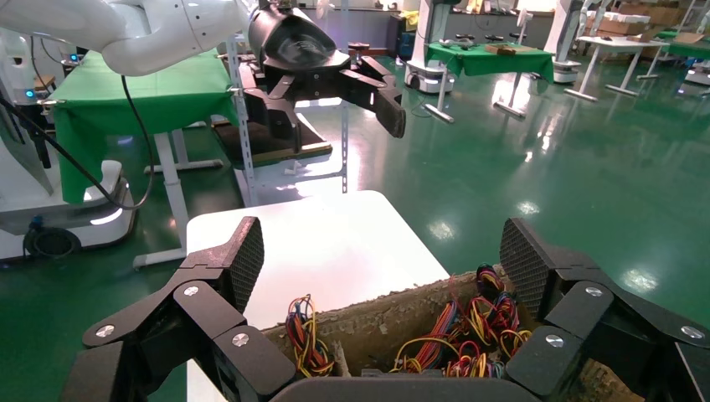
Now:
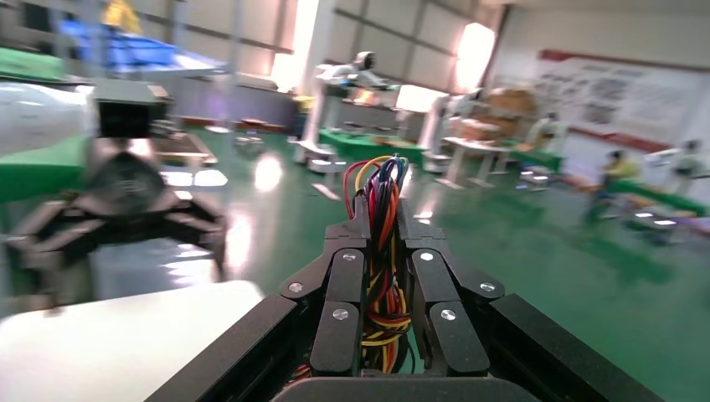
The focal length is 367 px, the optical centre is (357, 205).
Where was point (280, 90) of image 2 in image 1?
[383, 8]
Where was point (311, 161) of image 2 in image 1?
[421, 81]
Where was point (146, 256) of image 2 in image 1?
[280, 175]
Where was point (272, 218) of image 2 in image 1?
[385, 141]
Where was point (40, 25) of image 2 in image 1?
out of view
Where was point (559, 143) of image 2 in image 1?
out of view
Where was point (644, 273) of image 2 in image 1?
out of view
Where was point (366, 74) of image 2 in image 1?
out of view
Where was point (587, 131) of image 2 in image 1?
out of view
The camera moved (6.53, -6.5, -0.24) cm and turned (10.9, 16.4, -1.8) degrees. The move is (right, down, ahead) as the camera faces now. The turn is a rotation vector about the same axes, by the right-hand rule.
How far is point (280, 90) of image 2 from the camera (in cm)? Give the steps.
Match in image 1: (383, 8)
Lens distortion: small
Without the rotation = (383, 8) rotated by (-10.9, -16.4, 1.8) degrees = (283, 87)
Parallax in x = 283 − 280 = 3 px, too small to triangulate
Depth by eye ≈ 598.5 cm
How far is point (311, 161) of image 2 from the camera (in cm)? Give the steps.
Match in image 1: (421, 81)
Lens distortion: small
Without the rotation = (421, 81) rotated by (-10.9, -16.4, 1.8) degrees = (317, 156)
Parallax in x = 317 − 311 = 6 px, too small to triangulate
Depth by eye ≈ 452.6 cm
